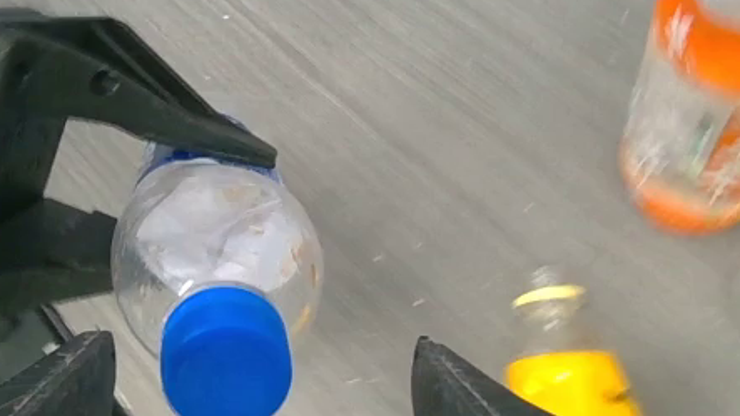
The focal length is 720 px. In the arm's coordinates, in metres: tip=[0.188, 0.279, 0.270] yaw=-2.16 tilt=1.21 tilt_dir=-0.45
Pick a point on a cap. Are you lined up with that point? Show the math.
Cap: pixel (226, 356)
Going straight down, the gripper lands at: (275, 361)
Gap right in the picture ≈ -0.011 m
Gap up in the picture ≈ 0.001 m
Picture right, in the arm's axes = (cos(yaw), sin(yaw)) = (cos(-2.16), sin(-2.16)) = (-0.556, -0.831)
Picture up, in the arm's axes = (-sin(yaw), cos(yaw)) = (0.831, -0.556)
Move = gap right * picture right + gap up * picture up = -0.011 * (-0.556, -0.831) + 0.001 * (0.831, -0.556) = (0.007, 0.009) m
New position = tip + move = (0.188, 0.279) + (0.007, 0.009) = (0.195, 0.288) m
Distance to move = sqrt(0.007^2 + 0.009^2) = 0.011 m
Lined up (within 0.02 m)? 0.011 < 0.02, so yes
